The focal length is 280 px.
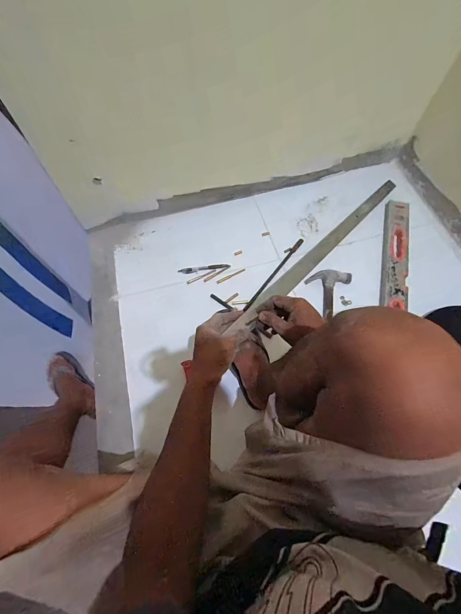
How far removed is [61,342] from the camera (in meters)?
0.961

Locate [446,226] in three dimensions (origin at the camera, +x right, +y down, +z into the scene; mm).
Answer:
(646, -242, 848)

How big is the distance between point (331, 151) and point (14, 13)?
2.608 feet

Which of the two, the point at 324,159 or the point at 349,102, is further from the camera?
the point at 324,159

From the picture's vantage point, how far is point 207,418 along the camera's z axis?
0.425 metres

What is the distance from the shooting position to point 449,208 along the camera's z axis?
836 mm

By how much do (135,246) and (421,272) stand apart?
914 millimetres

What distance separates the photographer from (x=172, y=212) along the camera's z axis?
0.902 m

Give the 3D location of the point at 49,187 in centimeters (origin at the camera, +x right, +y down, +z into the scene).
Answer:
(-56.3, -37.1, 88.0)

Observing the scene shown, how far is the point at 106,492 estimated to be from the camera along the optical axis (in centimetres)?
44.1

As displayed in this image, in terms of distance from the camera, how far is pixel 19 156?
2.609 feet

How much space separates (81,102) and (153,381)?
2.132 feet

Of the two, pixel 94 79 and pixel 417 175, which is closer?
pixel 94 79

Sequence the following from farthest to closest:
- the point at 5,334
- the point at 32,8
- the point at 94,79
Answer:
the point at 5,334 > the point at 94,79 > the point at 32,8

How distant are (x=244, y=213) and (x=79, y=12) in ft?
1.849

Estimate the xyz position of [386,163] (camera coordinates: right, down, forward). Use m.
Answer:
(0.530, -0.488, 0.963)

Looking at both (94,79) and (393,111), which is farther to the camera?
(393,111)

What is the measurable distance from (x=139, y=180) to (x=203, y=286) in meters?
0.351

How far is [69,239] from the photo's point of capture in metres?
0.988

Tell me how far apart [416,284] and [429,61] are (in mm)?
608

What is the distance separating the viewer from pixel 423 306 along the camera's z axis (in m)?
0.949

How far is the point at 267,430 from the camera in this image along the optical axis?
1.324 feet

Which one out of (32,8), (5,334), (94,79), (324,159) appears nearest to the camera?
(32,8)
